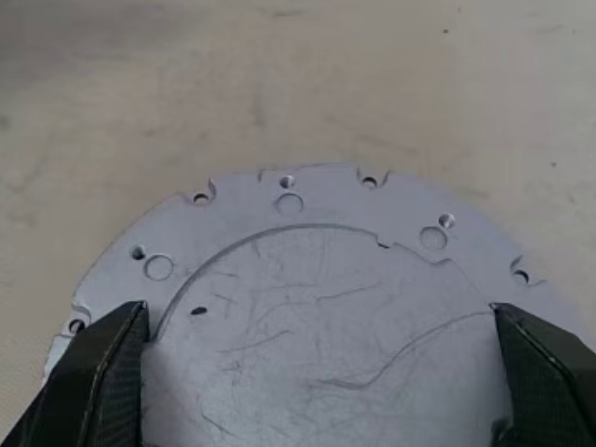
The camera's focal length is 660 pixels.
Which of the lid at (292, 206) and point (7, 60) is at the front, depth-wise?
Looks like the lid at (292, 206).
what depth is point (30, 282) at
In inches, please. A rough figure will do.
About 6 in from the camera.
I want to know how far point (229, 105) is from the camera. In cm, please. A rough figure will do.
Maybe 17 cm.
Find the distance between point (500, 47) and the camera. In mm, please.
Its depth is about 184 mm.
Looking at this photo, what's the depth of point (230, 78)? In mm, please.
Close to 179 mm.
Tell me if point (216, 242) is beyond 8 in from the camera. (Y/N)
N
